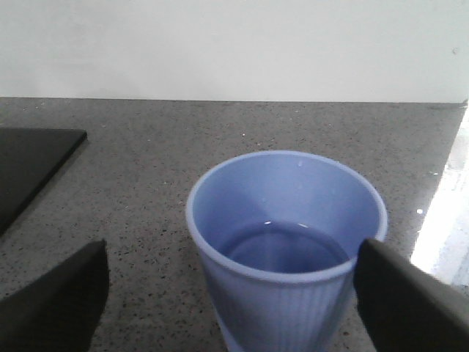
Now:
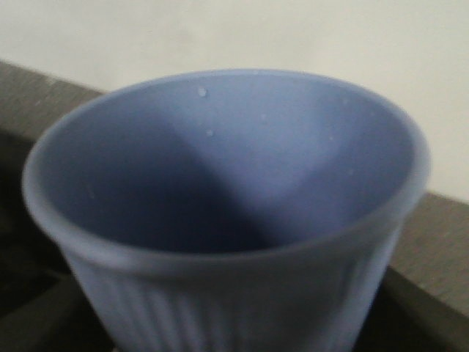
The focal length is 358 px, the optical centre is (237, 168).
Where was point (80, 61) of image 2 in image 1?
[6, 78]
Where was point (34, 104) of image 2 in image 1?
out of view
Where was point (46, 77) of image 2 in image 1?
out of view
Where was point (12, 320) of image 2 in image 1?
on the gripper
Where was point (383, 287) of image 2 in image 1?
on the gripper
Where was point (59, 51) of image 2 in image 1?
out of view
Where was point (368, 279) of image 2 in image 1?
on the gripper
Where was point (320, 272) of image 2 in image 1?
on the gripper
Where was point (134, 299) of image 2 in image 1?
on the gripper
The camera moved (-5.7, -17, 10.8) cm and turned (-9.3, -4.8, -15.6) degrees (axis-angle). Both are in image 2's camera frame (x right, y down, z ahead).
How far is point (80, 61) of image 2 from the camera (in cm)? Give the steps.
Same point in image 1: (6, 78)
Lens distortion: small
Without the rotation = (6, 78) rotated by (9.3, 4.8, 15.6) degrees = (73, -38)
Shift in y = -38 - 61 = -99 px
Pixels from centre = -38 - 168 = -206 px
Depth = (focal length × move down - pixels from centre × move ahead) / shift = (358 × (-17) - (-206) × 10.8) / (-99) = (-6086 - (-2224.8)) / (-99) = -3861.2 / (-99) = 39.0 cm
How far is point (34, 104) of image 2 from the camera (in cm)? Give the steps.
Same point in image 1: out of view, so can't triangulate
Depth by eye ≈ 38.5 cm
